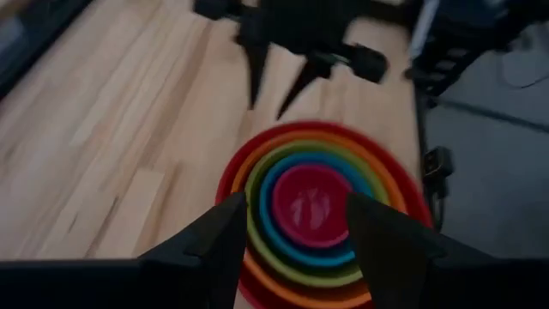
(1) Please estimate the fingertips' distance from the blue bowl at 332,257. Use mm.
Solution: 250 mm
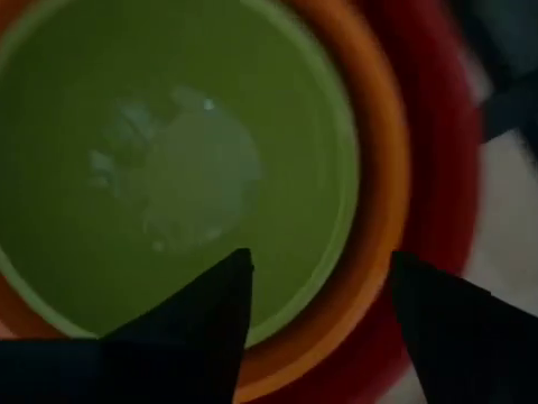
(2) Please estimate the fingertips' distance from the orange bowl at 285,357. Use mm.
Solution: 86 mm
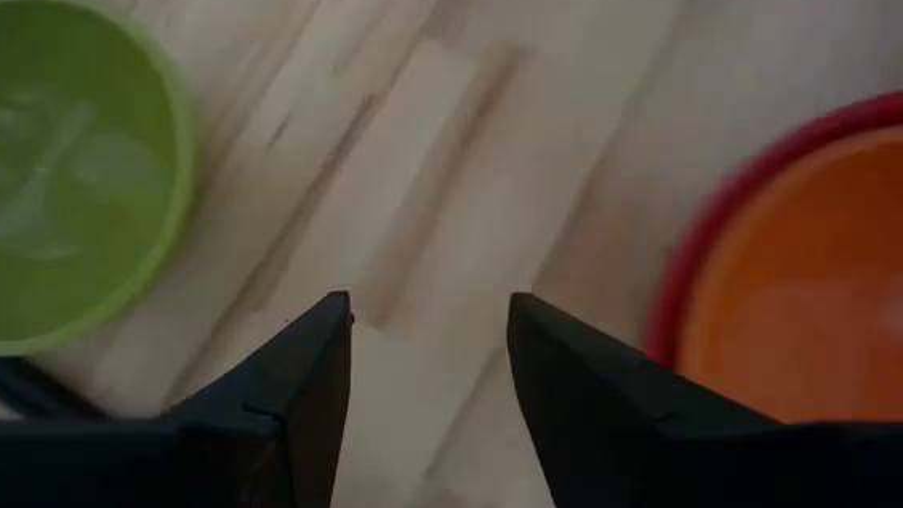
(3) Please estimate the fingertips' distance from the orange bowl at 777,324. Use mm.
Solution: 229 mm
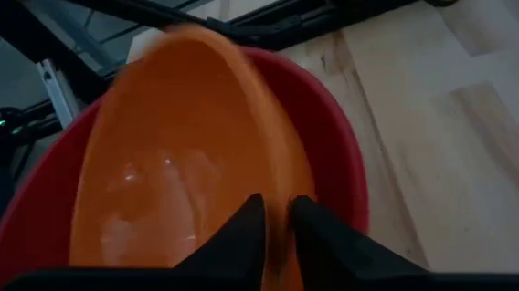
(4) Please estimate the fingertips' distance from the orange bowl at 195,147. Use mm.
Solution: 115 mm
